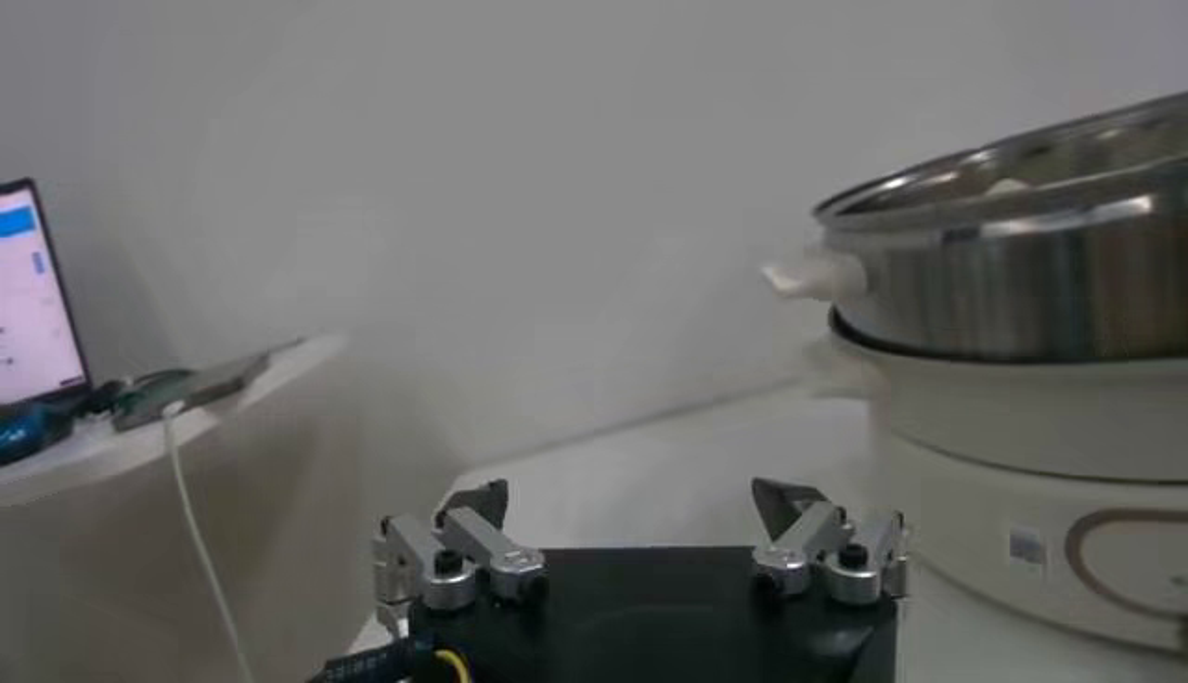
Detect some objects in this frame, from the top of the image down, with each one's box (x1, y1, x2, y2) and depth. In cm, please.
- stainless steel steamer pot: [765, 93, 1188, 362]; 22.8 cm
- white electric cooker: [765, 93, 1188, 651]; 25.3 cm
- blue computer mouse: [0, 403, 74, 466]; 42.1 cm

